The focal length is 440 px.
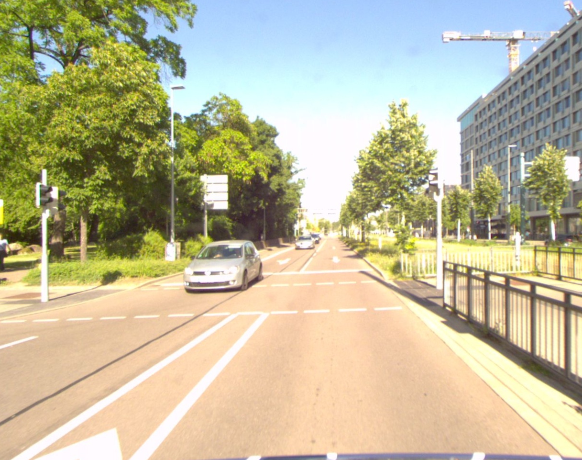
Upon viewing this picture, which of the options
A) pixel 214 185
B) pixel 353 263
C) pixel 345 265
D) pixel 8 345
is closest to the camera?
pixel 8 345

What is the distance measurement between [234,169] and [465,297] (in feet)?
83.8

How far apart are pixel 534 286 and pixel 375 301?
16.2ft

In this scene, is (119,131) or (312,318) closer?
(312,318)

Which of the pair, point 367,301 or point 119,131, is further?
point 119,131

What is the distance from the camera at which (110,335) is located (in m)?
8.16

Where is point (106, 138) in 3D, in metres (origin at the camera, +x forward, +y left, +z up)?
(17.55, 6.95, 3.50)

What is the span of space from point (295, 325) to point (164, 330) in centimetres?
242

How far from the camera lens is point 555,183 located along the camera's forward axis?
27799mm

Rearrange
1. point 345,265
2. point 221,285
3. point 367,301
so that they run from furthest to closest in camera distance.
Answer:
1. point 345,265
2. point 221,285
3. point 367,301

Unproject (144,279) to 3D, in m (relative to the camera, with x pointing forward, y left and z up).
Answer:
(16.57, 5.26, -1.84)

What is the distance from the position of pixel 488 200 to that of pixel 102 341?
127 feet

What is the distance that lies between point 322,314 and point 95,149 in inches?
518

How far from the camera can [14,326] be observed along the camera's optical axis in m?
9.69

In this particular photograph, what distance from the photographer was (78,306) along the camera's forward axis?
11.9 m

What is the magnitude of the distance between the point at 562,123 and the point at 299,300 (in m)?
69.1

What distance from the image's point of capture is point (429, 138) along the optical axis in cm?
1954

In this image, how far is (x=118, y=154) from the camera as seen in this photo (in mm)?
17723

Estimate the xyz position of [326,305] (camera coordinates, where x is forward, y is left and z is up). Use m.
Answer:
(10.39, -0.90, -1.81)

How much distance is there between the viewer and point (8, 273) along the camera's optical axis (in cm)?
2097

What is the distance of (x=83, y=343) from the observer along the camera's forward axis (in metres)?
7.67

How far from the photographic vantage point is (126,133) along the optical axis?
55.7ft

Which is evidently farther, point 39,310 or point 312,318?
point 39,310
